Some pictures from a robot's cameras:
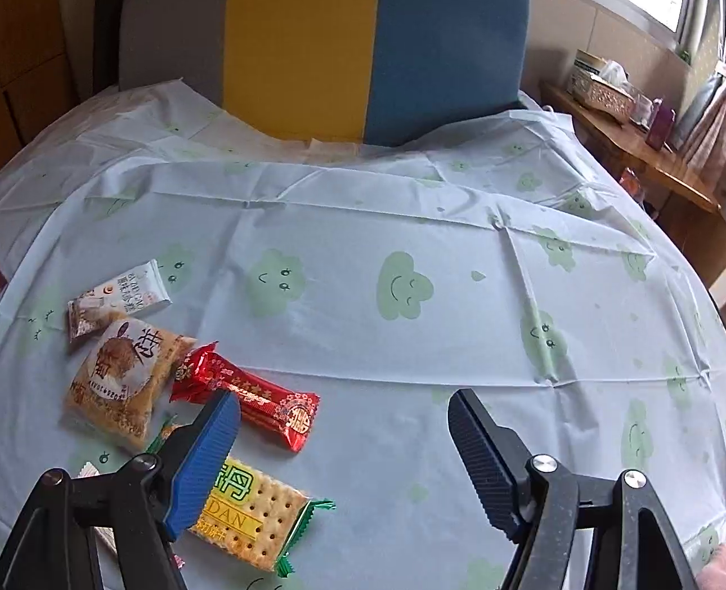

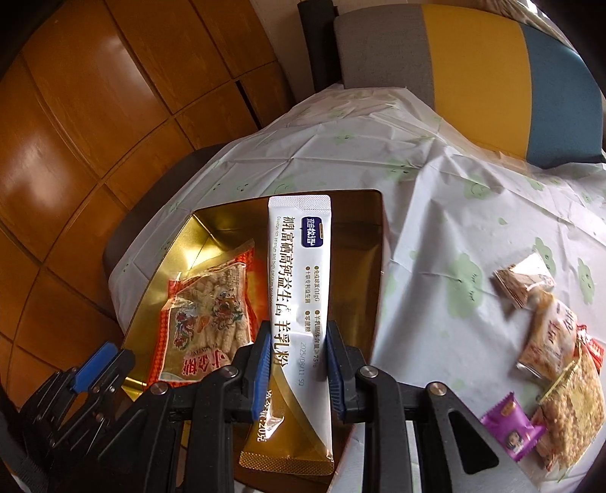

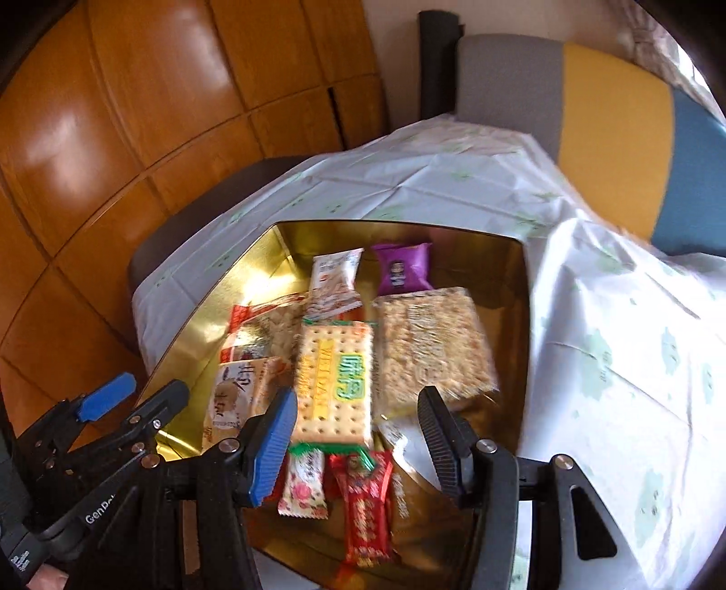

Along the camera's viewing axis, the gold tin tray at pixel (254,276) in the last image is 30.2 centimeters out.
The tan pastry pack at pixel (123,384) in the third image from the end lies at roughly 17.0 centimeters from the camera.
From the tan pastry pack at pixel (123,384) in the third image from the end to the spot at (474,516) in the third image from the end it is 22.6 centimeters.
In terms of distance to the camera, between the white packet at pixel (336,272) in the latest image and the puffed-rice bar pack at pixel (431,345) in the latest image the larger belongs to the white packet.
